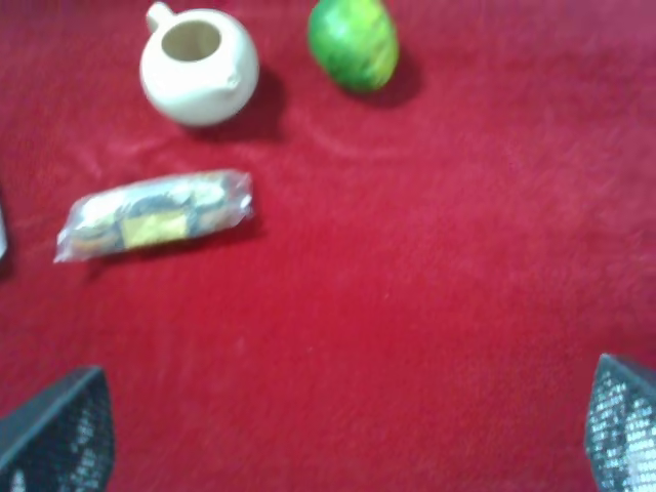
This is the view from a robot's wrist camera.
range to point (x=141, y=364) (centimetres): 41.4
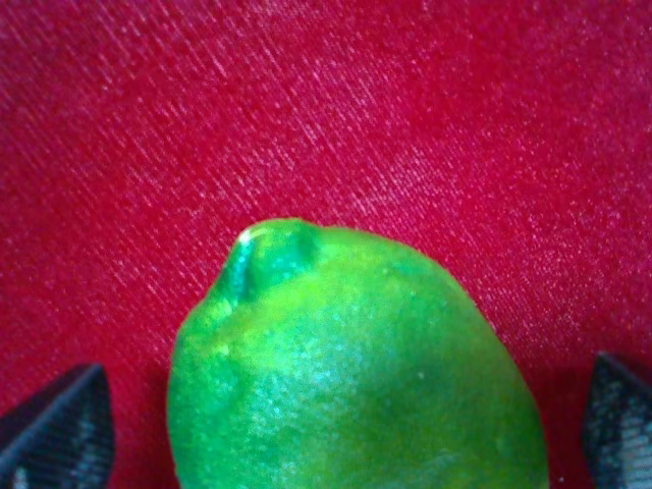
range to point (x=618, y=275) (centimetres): 14.4
